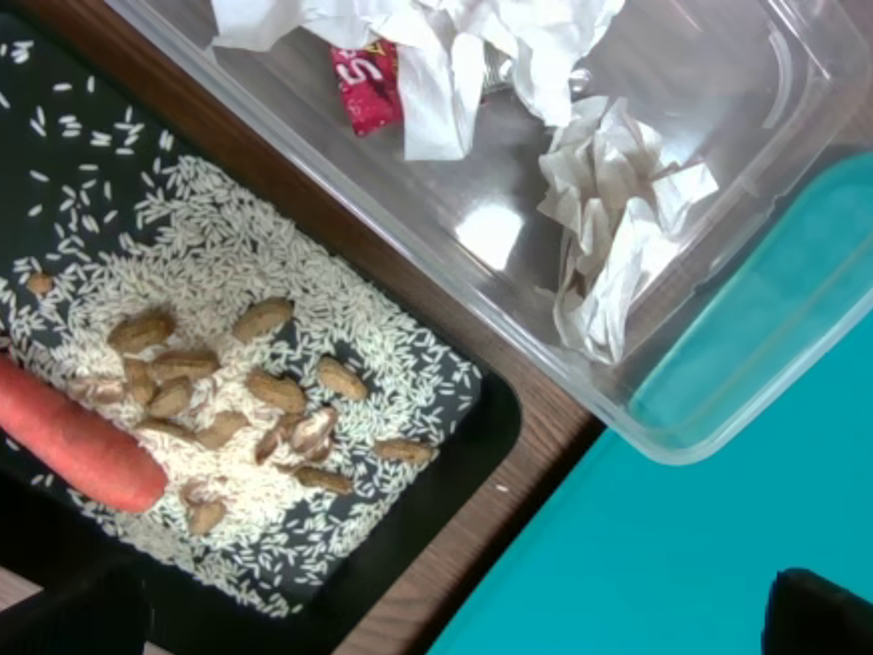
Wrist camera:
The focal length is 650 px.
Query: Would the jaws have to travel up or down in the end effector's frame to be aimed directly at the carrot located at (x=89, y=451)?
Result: Down
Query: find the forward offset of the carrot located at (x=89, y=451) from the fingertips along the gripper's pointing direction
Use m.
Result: Approximately 0.154 m
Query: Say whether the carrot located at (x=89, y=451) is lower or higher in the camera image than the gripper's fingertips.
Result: Higher
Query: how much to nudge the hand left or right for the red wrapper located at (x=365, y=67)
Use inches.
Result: Left 1.3 in
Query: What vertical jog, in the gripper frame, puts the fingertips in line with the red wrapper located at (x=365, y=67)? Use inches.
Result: Up 2.6 in
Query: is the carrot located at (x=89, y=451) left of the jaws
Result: Yes
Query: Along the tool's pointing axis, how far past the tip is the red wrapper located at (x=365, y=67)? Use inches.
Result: Approximately 6.9 in
